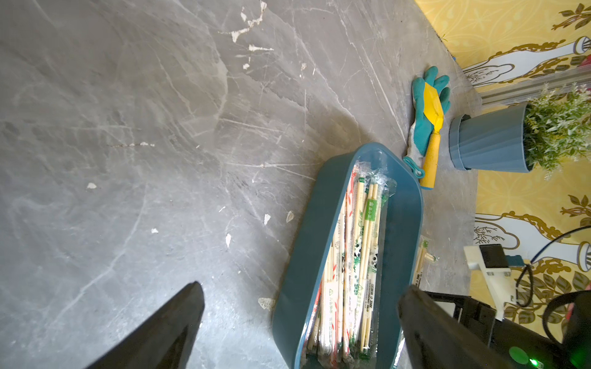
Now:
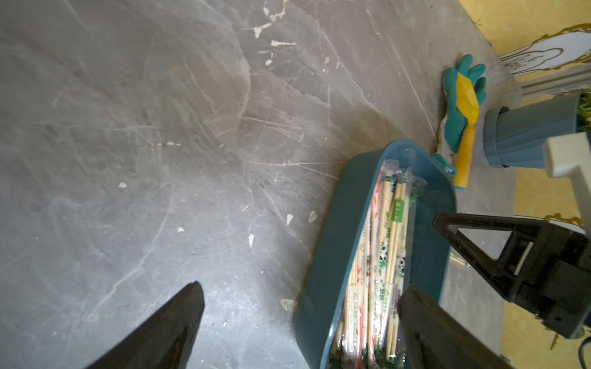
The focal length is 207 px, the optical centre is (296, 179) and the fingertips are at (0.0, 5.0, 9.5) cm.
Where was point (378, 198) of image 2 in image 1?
[352, 198]
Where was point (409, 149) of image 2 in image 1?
[380, 152]
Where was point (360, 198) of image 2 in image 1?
[334, 198]
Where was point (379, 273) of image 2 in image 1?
[353, 269]
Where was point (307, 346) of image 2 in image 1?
[284, 343]
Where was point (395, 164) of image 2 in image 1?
[367, 166]
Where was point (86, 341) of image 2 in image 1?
[49, 349]
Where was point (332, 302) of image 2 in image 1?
[306, 299]
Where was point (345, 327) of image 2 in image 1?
[321, 322]
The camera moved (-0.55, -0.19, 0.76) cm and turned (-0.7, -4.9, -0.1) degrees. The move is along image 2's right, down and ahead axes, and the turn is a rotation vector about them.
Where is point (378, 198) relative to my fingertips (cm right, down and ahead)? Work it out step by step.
Match in image 1: (352, 198)
Lens distortion: small
Corrected for the turn = (352, 198) rotated by (0.7, 4.9, 0.1) degrees = (371, 196)
Parallax in x = 371 - 378 = -7 px, too small to triangulate
Estimated depth ~ 24.7 cm
Right of the camera ~ 9.8 cm
Down from the camera ~ 2.1 cm
From the fingertips = (right, down, depth) - fingertips = (9.8, 2.1, 24.7) - (0.0, 5.0, 9.5) = (9.8, -2.9, 15.2) cm
If I closed now, would that point be between the fingertips? no
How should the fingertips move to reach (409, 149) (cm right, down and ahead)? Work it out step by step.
Match in image 1: (380, 152)
Lens distortion: small
Corrected for the turn = (380, 152) rotated by (0.7, 4.9, 0.1) degrees = (402, 148)
Parallax in x = 402 - 409 = -7 px, too small to triangulate
Estimated depth ~ 22.2 cm
Right of the camera = (x - centre x) * depth / focal length = (409 - 296) * 22.2 / 207 = 12.1 cm
Down from the camera = (y - centre y) * depth / focal length = (149 - 179) * 22.2 / 207 = -3.2 cm
From the fingertips = (right, down, depth) - fingertips = (12.1, -3.2, 22.2) - (0.0, 5.0, 9.5) = (12.1, -8.2, 12.7) cm
If I closed now, would that point be between the fingertips? no
